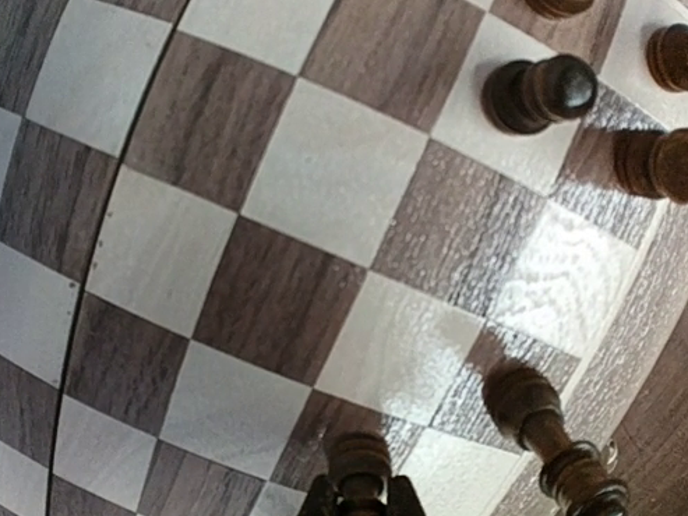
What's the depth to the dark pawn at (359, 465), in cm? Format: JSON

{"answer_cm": 9.8}

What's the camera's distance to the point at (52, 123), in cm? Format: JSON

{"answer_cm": 9.0}

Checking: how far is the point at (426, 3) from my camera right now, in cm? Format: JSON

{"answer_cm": 8.7}

